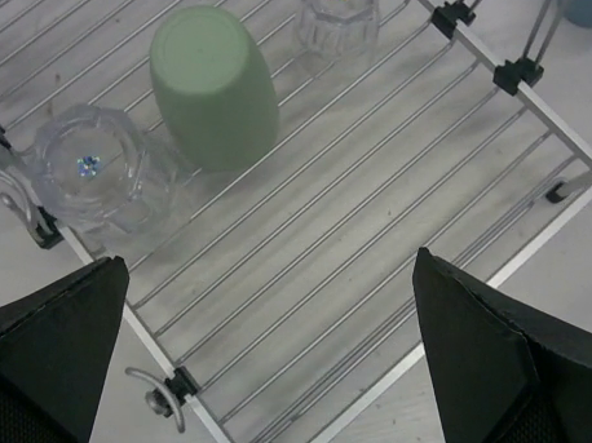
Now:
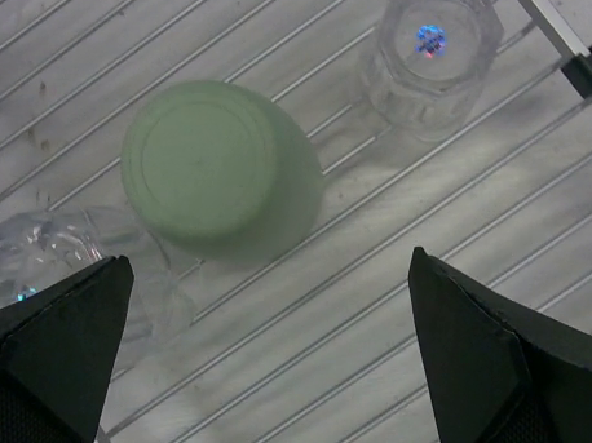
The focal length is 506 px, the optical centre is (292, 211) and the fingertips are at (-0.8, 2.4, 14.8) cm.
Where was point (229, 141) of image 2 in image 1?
[219, 35]
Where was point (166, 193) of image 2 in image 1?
[181, 68]
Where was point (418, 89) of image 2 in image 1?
[333, 20]
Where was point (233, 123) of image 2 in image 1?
[221, 25]
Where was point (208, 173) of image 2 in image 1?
[207, 54]
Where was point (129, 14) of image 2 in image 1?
[122, 17]
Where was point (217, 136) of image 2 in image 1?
[211, 33]
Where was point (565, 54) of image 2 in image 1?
[431, 10]
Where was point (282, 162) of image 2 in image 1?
[251, 51]
